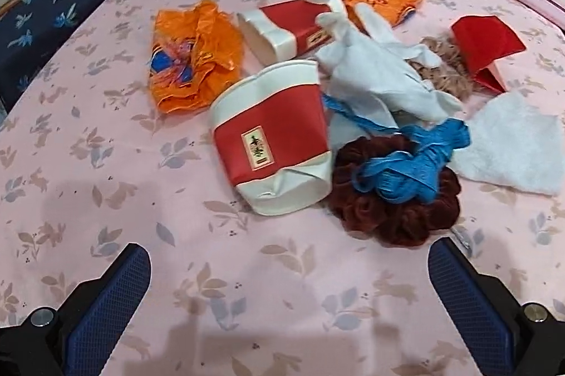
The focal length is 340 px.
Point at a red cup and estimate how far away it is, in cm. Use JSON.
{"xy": [272, 138], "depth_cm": 22.2}
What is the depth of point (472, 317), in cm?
7.5
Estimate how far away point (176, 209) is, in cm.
22.6
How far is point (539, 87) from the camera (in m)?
0.296
